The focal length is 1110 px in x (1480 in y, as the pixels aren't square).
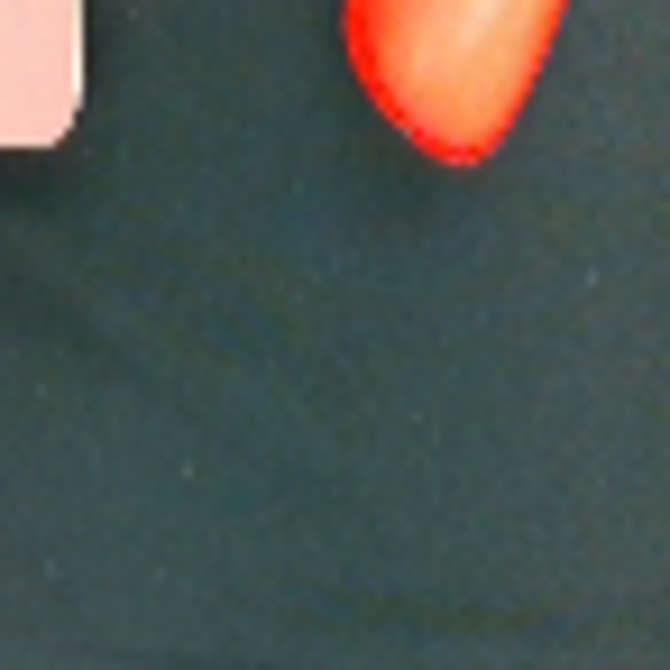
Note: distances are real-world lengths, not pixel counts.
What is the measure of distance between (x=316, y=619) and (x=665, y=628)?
0.382ft

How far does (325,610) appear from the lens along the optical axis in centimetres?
36.6

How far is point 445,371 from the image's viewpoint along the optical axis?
0.35 metres

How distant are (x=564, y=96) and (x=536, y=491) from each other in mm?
94

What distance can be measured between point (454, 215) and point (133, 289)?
0.10m

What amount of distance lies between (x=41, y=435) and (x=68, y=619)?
0.164ft

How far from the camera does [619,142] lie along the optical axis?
0.33 m

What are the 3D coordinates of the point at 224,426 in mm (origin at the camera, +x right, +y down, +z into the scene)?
(-34, 21, 343)

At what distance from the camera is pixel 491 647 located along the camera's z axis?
14.80 inches

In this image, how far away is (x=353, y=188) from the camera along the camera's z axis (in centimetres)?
32.7

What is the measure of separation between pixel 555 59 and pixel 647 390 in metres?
0.09

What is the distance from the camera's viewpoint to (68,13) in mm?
277

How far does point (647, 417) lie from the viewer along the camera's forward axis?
1.173ft

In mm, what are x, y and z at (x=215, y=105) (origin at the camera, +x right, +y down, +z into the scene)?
(-34, -48, 316)

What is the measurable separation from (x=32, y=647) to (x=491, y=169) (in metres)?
0.18

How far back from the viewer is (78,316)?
12.97 inches

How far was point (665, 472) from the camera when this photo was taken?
36.3cm

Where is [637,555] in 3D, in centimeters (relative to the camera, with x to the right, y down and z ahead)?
(9.8, 5.4, 37.1)
